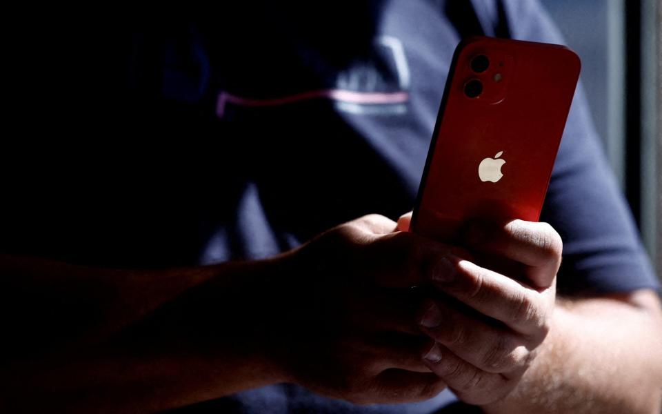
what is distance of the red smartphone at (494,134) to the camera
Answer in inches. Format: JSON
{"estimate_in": 21.0}

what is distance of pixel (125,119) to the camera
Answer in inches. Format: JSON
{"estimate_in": 26.1}

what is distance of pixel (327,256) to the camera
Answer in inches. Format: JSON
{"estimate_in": 21.5}

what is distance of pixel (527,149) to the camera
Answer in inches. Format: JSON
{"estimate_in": 21.3}

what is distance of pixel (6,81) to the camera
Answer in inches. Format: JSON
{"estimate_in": 25.4}

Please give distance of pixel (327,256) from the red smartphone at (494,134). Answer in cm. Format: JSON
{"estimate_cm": 12.5}

